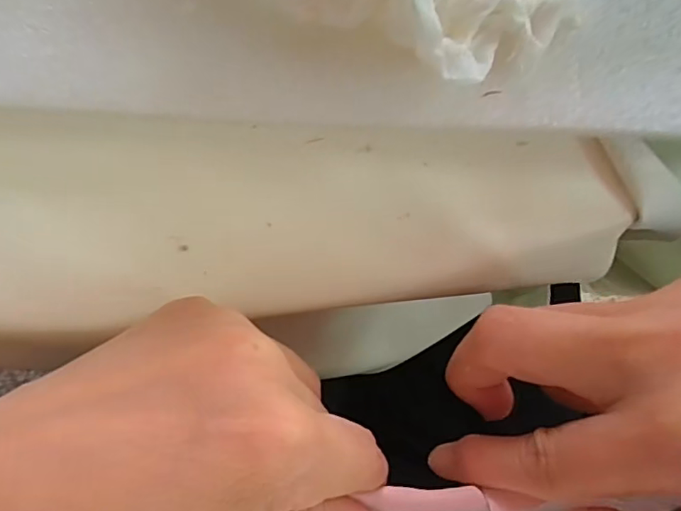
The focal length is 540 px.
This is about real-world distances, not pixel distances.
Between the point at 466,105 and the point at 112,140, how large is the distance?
11.0cm

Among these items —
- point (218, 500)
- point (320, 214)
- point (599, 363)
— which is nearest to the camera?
point (218, 500)

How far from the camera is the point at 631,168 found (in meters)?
0.195

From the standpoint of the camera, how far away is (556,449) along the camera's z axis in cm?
14.8

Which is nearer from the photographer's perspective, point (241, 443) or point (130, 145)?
point (241, 443)

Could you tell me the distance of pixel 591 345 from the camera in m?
0.144

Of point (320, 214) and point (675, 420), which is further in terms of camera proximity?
point (320, 214)

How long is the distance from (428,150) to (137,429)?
12.6cm

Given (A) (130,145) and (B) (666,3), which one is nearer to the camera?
(A) (130,145)

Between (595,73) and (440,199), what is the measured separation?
0.064m

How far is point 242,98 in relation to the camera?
16.7 centimetres

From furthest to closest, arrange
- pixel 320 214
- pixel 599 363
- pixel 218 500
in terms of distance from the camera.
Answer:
pixel 320 214
pixel 599 363
pixel 218 500

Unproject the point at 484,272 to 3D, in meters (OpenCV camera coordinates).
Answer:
(0.049, 0.006, 0.190)

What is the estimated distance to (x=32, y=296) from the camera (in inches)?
5.90

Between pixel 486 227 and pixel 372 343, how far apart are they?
0.352 feet

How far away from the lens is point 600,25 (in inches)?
7.35

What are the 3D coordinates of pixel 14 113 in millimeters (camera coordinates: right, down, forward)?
(-93, -40, 147)

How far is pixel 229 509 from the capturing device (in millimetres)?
106

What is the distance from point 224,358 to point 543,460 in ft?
0.306

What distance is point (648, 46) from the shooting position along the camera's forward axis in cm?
19.1

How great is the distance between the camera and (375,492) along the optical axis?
14.9 centimetres

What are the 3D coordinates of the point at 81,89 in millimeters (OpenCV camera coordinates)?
(-76, -48, 153)

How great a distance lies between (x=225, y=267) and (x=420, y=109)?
0.080 meters
